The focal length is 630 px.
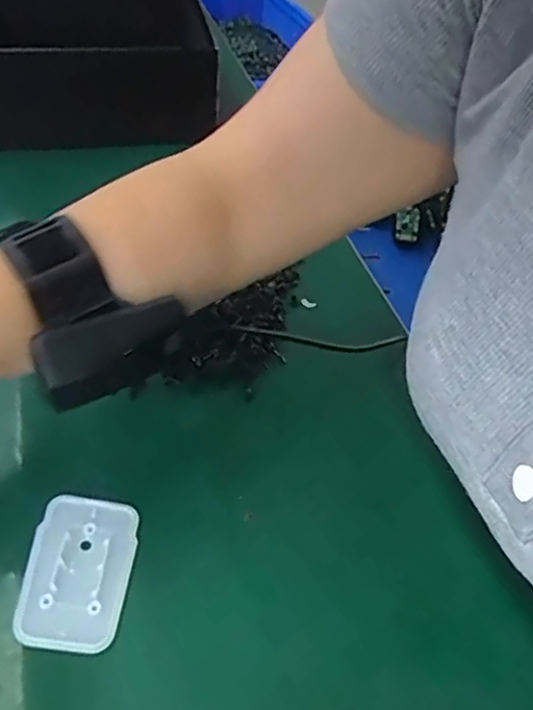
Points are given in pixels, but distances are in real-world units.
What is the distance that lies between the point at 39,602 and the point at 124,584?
3.7 centimetres

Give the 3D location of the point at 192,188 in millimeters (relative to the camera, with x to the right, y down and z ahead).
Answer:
(-37, -83, 312)

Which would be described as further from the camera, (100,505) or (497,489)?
(100,505)

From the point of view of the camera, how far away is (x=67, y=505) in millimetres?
309

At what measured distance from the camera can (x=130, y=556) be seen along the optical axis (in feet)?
0.984

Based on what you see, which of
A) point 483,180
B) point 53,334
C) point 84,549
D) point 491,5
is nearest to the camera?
point 491,5

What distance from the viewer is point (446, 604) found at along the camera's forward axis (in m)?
0.301

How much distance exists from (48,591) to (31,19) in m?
0.503

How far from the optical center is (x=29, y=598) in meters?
0.277

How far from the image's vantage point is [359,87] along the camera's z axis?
256 mm

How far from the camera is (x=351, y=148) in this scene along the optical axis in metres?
0.295

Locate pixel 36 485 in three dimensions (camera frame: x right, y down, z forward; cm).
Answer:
(-12.8, 7.3, 35.4)

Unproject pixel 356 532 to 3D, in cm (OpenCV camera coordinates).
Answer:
(4.5, 8.9, 31.7)

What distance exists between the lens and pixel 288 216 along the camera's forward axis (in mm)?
312

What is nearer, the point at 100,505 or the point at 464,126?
the point at 464,126

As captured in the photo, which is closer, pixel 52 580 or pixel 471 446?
pixel 471 446

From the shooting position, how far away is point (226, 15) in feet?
4.877

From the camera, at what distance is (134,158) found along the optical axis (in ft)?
1.828

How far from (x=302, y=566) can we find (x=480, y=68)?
23.4 centimetres

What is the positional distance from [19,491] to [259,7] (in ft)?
4.989

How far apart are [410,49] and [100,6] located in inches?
18.54

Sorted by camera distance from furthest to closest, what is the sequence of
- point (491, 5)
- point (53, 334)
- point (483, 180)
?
point (53, 334)
point (483, 180)
point (491, 5)

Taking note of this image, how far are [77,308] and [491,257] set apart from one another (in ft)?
0.577
